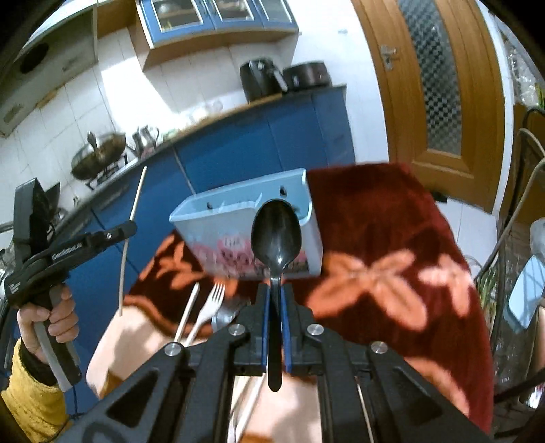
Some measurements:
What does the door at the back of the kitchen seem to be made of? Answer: It seems to be made of wood, with a textured glass panel set into it.
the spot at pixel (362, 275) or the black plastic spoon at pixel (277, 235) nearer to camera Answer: the black plastic spoon at pixel (277, 235)
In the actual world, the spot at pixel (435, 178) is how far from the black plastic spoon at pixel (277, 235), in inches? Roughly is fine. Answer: 59 inches
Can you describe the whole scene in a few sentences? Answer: This is a tilted view of a kitchen with blue cabinets, white wall tiles and a wooden door. In the middle, a light blue bin sits on a dark red and orange patterned cloth, with some utensils lying nearby. A gripper holds a black spoon upright in front, and a hand at the left holds another black device with a thin stick.
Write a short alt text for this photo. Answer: A gripper holds a black spoon in front of a light blue bin on a patterned cloth in a kitchen with blue cabinets.
